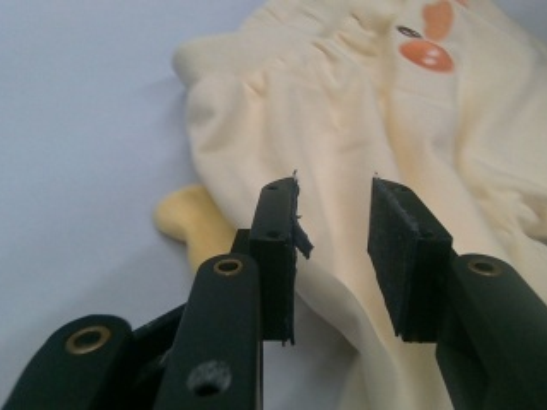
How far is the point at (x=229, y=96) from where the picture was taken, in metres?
~0.163 m
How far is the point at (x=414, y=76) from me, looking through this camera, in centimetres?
~18.9 cm
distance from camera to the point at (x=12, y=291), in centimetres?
~13.8 cm
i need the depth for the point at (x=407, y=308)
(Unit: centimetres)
~7.8 cm
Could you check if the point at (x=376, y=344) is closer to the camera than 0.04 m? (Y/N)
N
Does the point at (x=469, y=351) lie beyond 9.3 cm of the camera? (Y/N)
N
